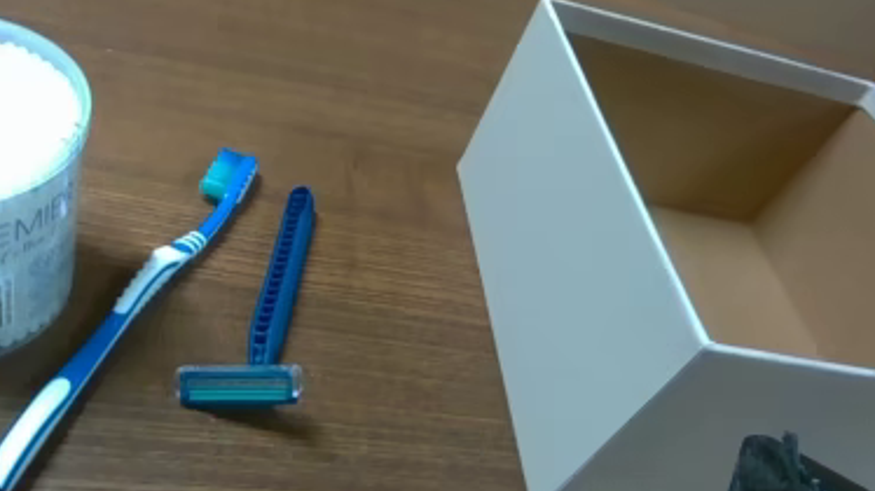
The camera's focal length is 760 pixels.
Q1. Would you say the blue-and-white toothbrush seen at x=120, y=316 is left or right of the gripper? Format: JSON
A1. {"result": "left"}

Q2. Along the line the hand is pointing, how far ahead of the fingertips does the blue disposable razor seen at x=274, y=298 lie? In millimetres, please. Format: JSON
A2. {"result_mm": 176}

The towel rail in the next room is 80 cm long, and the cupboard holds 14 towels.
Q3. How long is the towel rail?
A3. 80 cm

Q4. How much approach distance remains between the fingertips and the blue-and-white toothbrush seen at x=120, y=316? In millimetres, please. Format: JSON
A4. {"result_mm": 149}

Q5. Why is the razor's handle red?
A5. It's blue, not red.

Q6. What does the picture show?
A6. A toothbrush, a disposable razor, a tub of white items and a white box sit on a brown wooden surface.

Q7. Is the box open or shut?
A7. The box is open.

